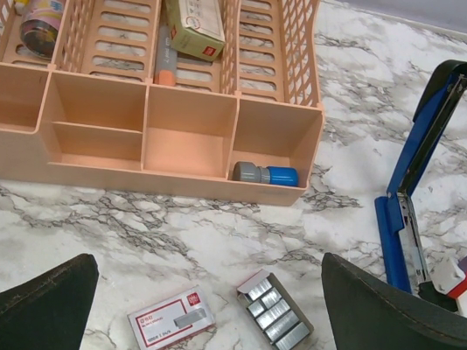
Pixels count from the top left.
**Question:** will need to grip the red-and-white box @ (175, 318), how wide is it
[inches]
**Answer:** 1.4

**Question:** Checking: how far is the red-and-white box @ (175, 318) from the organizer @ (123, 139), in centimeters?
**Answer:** 16.9

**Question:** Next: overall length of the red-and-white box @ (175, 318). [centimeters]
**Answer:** 6.5

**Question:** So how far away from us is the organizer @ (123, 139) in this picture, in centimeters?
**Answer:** 34.9

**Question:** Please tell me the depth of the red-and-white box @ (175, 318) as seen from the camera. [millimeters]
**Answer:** 329

